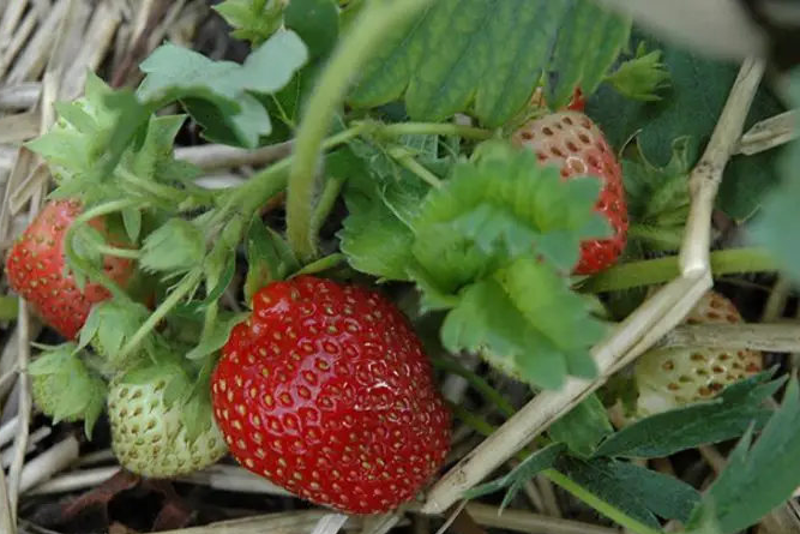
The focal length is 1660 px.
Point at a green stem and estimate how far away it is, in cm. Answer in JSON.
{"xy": [672, 269], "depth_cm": 22.9}
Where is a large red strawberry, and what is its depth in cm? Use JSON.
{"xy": [331, 396], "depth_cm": 23.3}
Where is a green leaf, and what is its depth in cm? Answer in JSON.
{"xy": [690, 120], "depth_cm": 24.9}
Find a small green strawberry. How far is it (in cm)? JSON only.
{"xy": [693, 364], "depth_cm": 24.6}
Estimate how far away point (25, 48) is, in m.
0.291
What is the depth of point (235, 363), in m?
0.236
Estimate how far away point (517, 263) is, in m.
0.206
